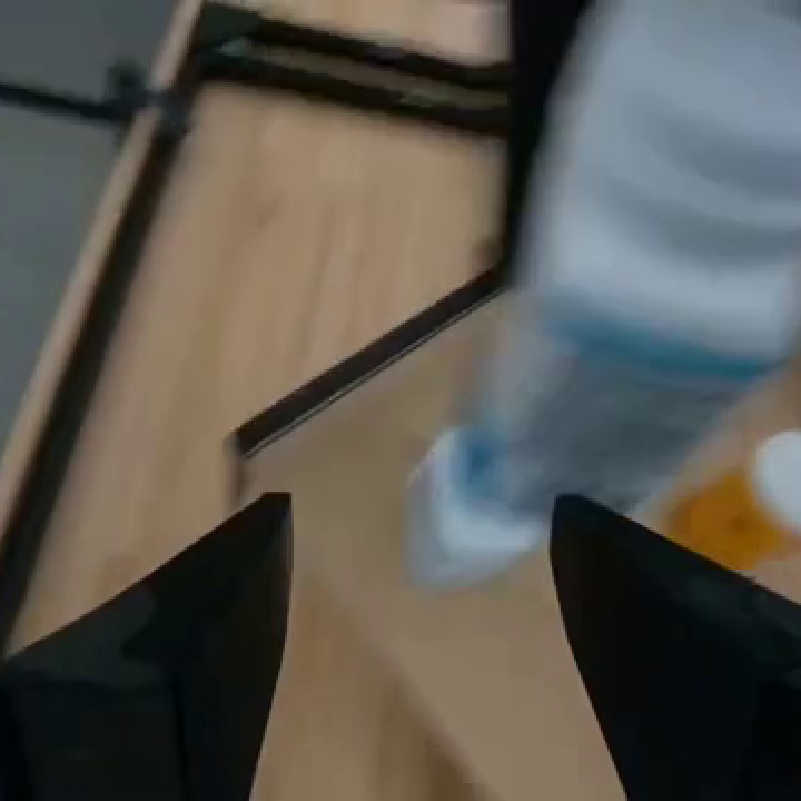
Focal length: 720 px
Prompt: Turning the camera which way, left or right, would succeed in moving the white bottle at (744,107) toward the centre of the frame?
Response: Right

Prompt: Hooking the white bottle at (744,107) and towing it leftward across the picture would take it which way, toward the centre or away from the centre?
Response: Toward the centre

